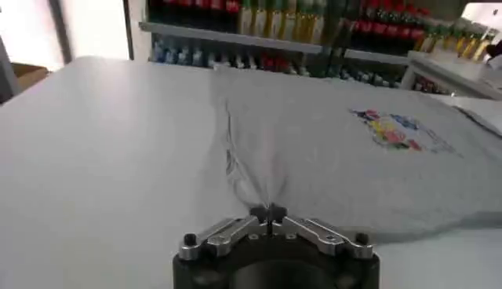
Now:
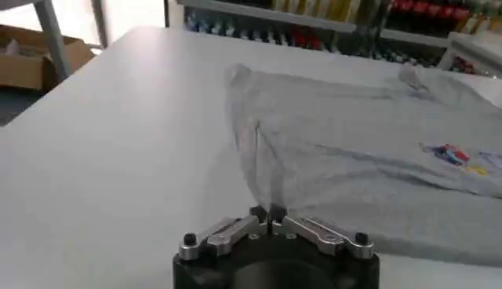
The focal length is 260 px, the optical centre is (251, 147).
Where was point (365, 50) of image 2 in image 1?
[333, 70]
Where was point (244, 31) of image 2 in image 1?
[211, 54]
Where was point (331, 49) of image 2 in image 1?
[300, 71]
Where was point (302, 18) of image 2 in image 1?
[269, 41]
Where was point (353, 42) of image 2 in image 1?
[320, 62]
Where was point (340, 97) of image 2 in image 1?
[292, 126]
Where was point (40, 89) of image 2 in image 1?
out of view
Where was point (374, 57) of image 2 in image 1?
[342, 77]
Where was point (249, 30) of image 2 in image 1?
[216, 54]
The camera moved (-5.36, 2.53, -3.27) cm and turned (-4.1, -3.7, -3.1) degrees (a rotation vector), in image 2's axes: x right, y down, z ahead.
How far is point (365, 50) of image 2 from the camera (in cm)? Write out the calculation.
In image 1: (333, 70)
Lens distortion: small
Without the rotation = (333, 70) rotated by (4.1, 3.7, 3.1) degrees = (359, 52)
Disparity in x = 359 − 365 = -6 px, too small to triangulate
Depth ≈ 127.7 cm
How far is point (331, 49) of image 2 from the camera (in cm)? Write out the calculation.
In image 1: (300, 71)
Lens distortion: small
Without the rotation = (300, 71) rotated by (4.1, 3.7, 3.1) degrees = (324, 52)
Disparity in x = 324 − 331 = -7 px, too small to triangulate
Depth ≈ 142.4 cm
